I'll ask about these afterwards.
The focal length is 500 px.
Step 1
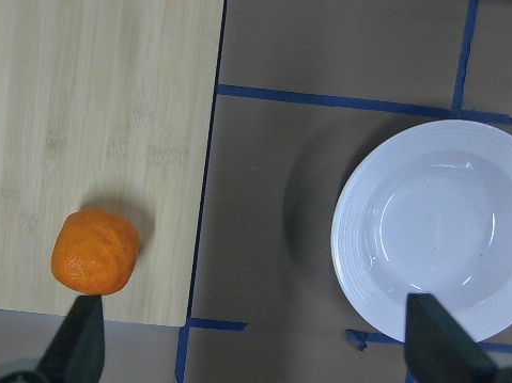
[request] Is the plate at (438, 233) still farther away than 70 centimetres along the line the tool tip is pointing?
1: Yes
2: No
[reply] 2
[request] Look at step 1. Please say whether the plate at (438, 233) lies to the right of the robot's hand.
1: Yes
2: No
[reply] 1
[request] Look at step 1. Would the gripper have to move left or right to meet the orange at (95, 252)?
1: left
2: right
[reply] 1
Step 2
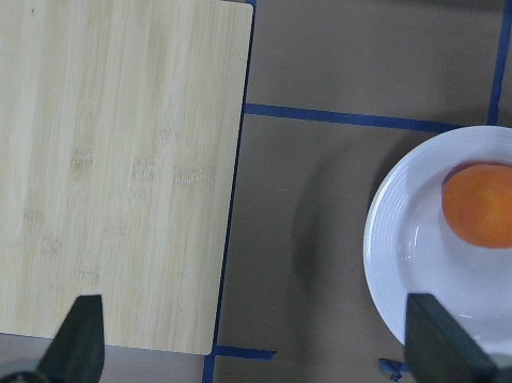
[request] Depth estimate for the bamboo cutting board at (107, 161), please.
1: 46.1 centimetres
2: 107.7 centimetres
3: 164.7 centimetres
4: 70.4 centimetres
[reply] 1
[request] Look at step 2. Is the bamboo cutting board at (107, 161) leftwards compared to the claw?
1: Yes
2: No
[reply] 1
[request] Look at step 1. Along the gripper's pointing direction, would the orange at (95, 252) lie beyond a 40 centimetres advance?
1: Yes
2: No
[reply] 2
